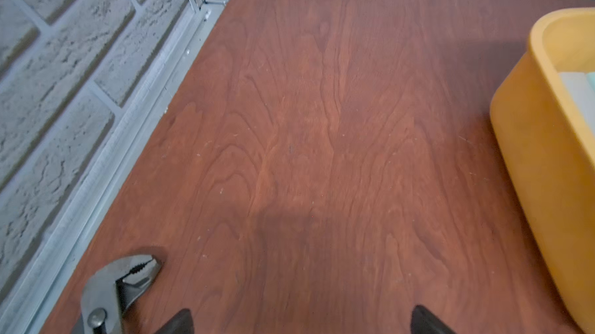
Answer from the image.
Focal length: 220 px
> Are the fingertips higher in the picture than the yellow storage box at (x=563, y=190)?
No.
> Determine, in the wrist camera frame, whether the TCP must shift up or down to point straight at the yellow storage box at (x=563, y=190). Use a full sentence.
In this camera frame, the fingers aim at the yellow storage box once they move up.
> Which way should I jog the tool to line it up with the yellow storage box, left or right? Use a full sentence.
The lateral correction needed for the yellow storage box is to the right.
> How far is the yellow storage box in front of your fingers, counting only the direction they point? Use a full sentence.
Ignoring sideways offset, the yellow storage box is ahead of the fingertips along the tool axis by 64 mm.
